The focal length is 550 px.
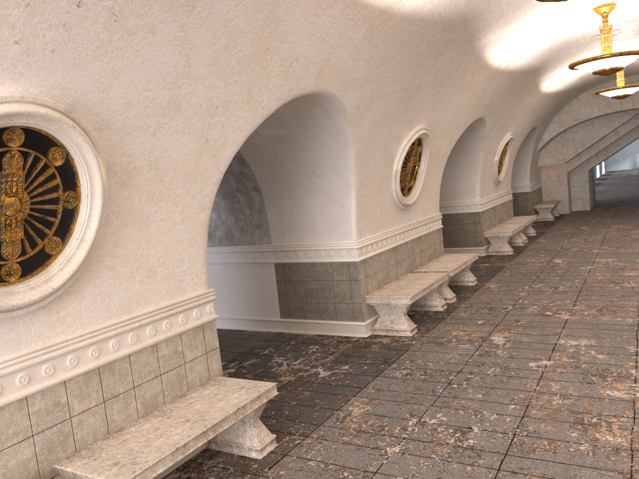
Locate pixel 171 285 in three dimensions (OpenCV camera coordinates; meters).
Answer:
(-1.12, 0.35, 4.21)

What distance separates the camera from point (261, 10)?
3.87 metres

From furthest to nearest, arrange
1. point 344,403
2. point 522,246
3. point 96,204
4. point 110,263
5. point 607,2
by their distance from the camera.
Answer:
1. point 522,246
2. point 607,2
3. point 344,403
4. point 110,263
5. point 96,204

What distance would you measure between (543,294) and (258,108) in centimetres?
556

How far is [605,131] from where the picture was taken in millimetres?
17137

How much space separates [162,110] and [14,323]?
1609mm

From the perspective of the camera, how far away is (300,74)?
15.7 feet

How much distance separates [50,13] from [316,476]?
3250mm

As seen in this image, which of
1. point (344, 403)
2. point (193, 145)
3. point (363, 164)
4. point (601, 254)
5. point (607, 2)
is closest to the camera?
point (193, 145)

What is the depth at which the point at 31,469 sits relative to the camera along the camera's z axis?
3.22 m

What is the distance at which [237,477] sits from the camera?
12.9ft

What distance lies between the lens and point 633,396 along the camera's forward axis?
4522mm

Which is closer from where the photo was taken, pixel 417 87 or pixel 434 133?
pixel 417 87

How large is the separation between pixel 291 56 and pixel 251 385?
266 centimetres

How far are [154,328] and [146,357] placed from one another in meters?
0.21

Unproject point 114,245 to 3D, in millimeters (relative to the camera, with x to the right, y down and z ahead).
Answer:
(-1377, 40, 3718)

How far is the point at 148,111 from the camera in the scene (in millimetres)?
3610

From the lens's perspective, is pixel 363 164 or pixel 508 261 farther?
pixel 508 261

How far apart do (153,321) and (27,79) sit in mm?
1872

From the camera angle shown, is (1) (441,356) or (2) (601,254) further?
(2) (601,254)

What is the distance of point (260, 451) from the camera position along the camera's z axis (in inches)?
164

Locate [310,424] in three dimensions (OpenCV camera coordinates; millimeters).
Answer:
(-76, 1559, 4664)

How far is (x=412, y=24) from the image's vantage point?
558 centimetres
